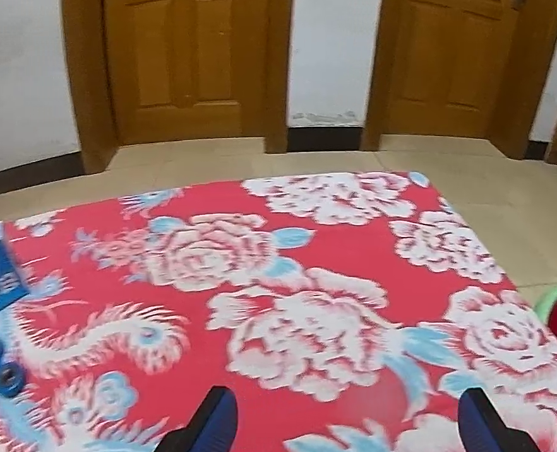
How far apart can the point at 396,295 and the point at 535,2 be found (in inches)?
82.89

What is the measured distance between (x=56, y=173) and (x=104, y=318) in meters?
1.78

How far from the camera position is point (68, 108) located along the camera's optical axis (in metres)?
1.55

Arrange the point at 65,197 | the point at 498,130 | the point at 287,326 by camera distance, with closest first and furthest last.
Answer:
1. the point at 287,326
2. the point at 65,197
3. the point at 498,130

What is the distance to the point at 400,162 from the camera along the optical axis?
1.74m

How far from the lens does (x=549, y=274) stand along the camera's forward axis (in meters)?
1.10

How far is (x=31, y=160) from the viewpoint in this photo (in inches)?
65.44

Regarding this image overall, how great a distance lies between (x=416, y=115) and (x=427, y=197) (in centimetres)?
176.1

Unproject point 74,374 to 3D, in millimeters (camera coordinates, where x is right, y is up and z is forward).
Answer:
(-152, -97, 238)

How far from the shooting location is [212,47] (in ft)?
5.58

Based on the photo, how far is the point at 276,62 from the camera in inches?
61.39

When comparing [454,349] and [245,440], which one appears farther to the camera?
[454,349]

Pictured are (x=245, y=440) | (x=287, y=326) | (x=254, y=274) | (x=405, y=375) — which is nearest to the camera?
(x=245, y=440)

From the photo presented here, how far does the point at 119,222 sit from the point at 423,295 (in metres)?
0.31

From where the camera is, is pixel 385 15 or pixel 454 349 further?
pixel 385 15

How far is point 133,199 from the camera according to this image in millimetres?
424

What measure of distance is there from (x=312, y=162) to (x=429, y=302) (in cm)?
148.2

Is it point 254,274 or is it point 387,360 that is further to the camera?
point 254,274

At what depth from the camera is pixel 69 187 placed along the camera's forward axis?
65.47 inches

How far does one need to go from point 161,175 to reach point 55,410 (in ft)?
5.06

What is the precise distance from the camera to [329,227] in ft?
1.20

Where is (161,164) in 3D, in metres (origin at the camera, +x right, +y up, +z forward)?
(-0.549, 0.296, 1.756)

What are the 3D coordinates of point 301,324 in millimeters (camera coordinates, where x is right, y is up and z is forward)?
(16, -70, 269)
